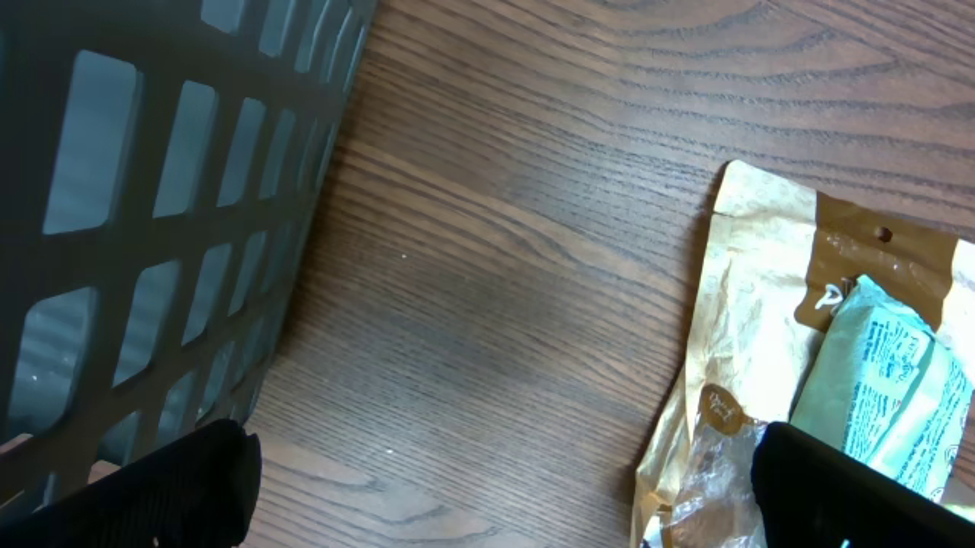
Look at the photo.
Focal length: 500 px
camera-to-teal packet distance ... 7.6 inches
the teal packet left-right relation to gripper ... right
